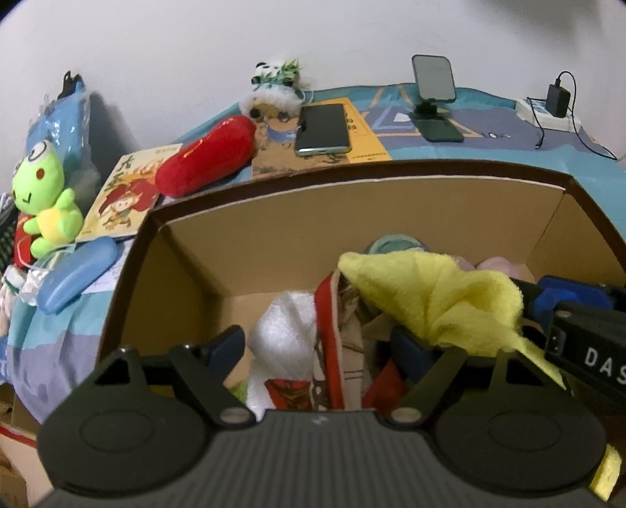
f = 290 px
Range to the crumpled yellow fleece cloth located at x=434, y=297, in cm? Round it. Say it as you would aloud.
Fourteen centimetres.
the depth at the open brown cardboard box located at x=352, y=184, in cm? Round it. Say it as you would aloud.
Eighteen centimetres.
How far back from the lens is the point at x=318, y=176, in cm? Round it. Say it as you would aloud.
Seventeen centimetres.
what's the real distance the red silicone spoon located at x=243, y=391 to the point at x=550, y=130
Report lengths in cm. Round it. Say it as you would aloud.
Not in frame.
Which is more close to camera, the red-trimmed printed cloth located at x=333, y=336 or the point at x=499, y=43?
The red-trimmed printed cloth located at x=333, y=336.
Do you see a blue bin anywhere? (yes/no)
No.
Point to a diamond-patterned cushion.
Not in this picture.
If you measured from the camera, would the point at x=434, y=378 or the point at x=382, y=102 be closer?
The point at x=434, y=378.
